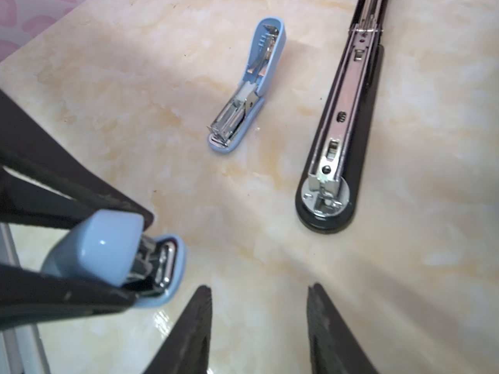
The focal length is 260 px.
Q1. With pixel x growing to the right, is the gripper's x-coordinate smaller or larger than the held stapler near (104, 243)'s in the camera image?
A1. larger

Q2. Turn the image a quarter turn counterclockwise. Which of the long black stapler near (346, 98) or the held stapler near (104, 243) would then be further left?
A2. the long black stapler

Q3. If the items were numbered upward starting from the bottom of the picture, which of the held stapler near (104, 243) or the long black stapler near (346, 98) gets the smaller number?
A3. the held stapler

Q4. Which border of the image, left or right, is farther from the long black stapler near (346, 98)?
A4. left

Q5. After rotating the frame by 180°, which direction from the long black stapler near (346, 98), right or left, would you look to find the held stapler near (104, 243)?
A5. right

